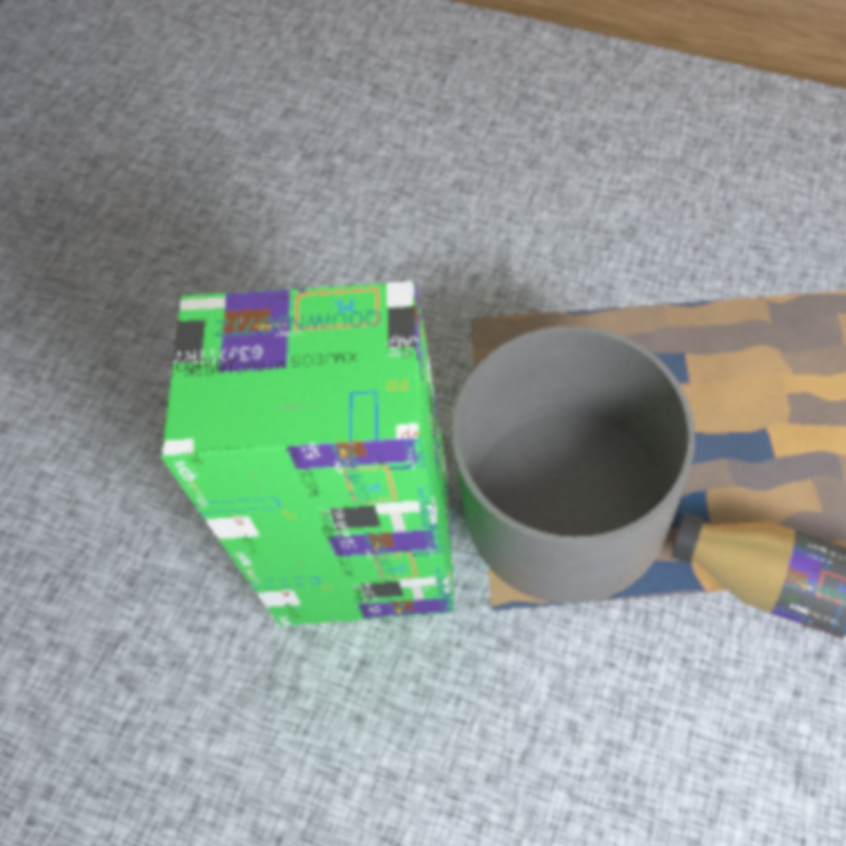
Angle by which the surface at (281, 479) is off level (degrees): 90
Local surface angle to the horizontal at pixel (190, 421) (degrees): 0
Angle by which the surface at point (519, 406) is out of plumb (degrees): 1
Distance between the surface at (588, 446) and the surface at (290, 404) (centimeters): 30.9
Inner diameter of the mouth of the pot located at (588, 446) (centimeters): 13.6
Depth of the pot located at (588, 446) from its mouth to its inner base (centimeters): 11.0
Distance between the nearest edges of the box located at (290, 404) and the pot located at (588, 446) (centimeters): 0.9
